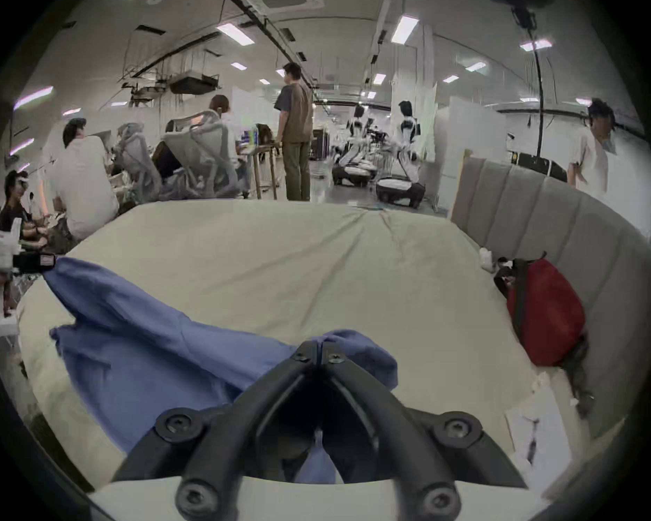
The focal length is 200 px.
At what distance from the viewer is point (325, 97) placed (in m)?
5.660

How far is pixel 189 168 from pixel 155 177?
0.367 meters

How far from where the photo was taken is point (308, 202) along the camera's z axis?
909mm

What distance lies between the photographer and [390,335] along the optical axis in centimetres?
31.6

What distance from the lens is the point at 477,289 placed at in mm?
421

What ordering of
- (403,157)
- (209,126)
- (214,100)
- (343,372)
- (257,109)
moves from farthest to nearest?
(257,109)
(403,157)
(214,100)
(209,126)
(343,372)

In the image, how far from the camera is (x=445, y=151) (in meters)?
2.224

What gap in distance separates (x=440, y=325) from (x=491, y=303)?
19.7 cm

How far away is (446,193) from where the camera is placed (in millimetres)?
2489

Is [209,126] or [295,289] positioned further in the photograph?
[209,126]

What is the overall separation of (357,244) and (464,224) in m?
0.567

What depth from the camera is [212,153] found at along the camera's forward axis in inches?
42.48

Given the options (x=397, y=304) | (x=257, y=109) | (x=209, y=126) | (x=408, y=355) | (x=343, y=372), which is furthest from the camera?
(x=257, y=109)

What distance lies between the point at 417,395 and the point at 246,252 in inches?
19.48

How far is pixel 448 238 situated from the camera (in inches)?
26.28

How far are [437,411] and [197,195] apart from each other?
68.51 inches

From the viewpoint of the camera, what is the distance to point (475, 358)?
0.261m

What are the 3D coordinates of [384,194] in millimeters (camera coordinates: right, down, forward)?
(848, -943, 2670)

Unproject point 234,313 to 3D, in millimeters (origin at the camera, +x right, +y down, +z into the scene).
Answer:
(-167, 98, 331)

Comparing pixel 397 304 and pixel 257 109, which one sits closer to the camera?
pixel 397 304

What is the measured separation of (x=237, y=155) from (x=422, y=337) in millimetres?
1700

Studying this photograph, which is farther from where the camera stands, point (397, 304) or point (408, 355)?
point (397, 304)

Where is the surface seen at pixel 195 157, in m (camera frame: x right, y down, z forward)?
(-0.910, -0.719, 1.073)
